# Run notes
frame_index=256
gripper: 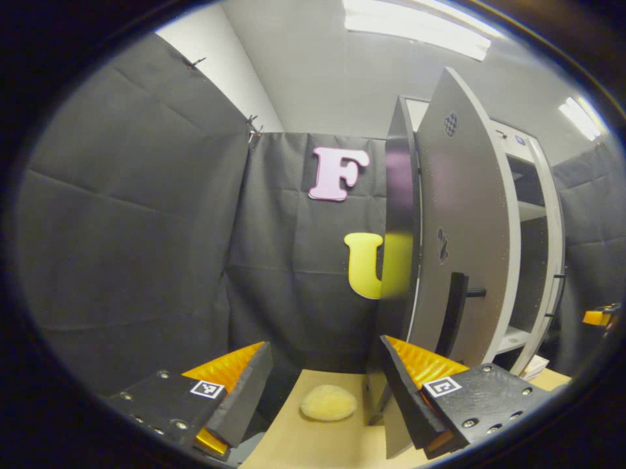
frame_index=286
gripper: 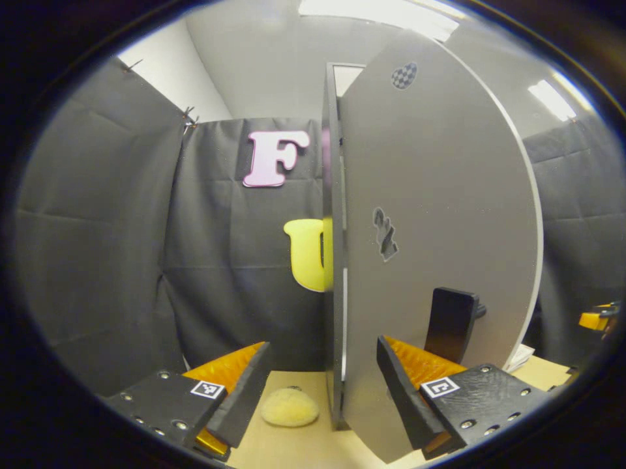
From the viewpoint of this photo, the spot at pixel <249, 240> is 32 in away.
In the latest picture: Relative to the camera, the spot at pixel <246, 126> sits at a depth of 36 in.
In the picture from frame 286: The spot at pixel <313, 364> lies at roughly 31 in from the camera.
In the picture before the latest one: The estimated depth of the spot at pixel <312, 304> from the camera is 34 in.
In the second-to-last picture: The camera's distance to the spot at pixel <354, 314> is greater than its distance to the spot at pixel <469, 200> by 25 in.
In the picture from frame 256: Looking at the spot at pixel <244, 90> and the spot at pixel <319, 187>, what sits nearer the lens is the spot at pixel <319, 187>.
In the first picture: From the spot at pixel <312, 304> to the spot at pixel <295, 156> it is 33 in.
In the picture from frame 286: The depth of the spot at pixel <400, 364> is 3 in.
